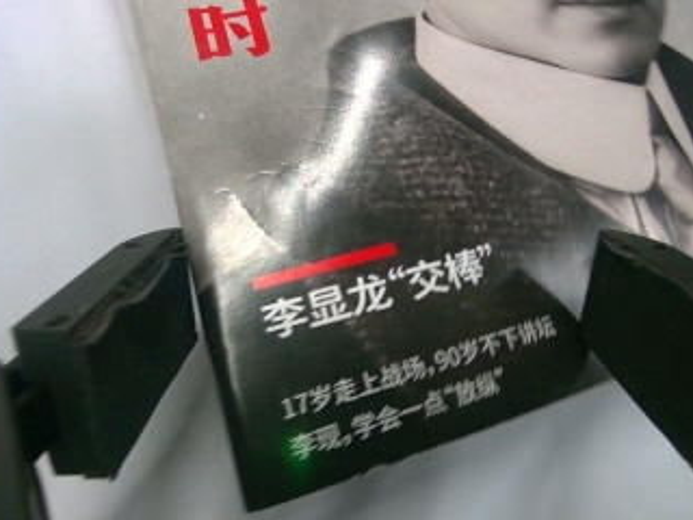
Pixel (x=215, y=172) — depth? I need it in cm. About 9.5 centimeters
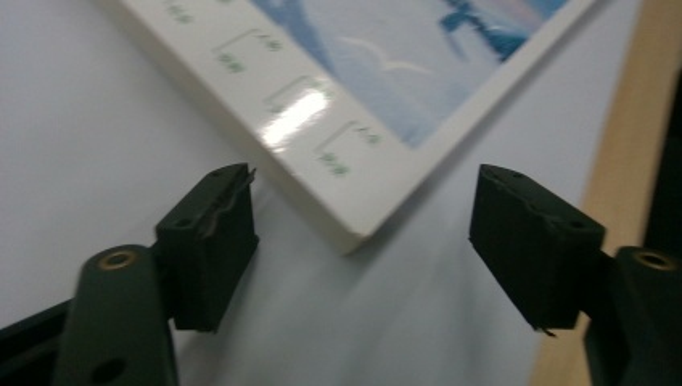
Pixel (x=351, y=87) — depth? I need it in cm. About 13.8 centimeters
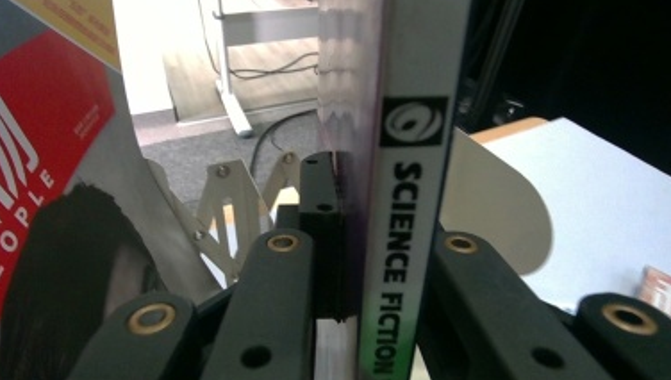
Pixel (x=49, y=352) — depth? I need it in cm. About 12.0 centimeters
